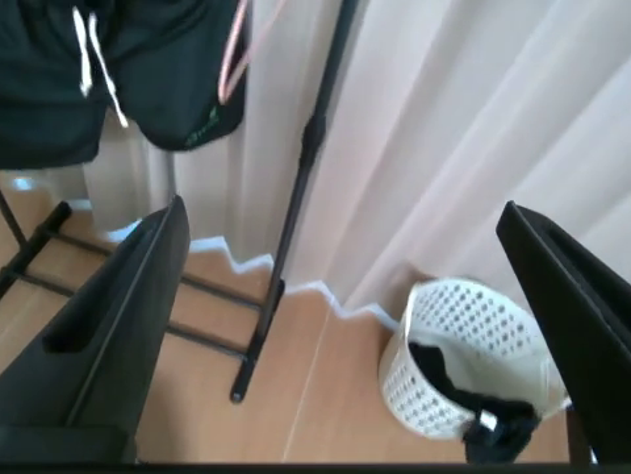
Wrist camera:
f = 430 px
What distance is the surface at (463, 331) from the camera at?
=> The depth is 1.288 metres.
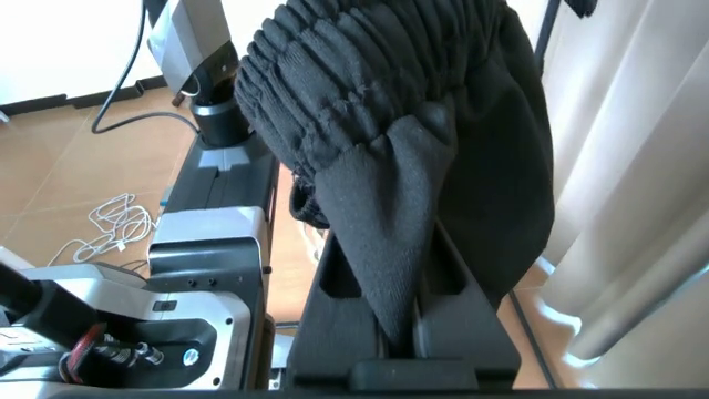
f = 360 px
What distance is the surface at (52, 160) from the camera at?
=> The depth is 2.287 metres.
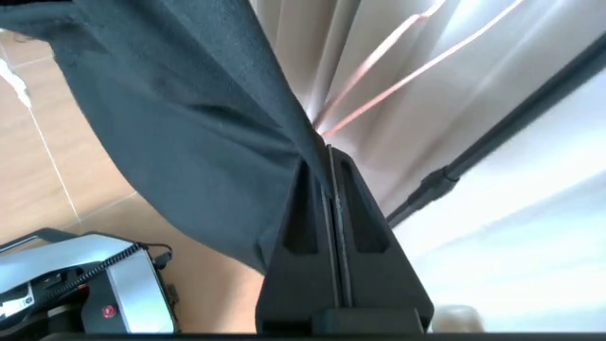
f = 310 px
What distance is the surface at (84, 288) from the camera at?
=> The depth is 0.761 metres.
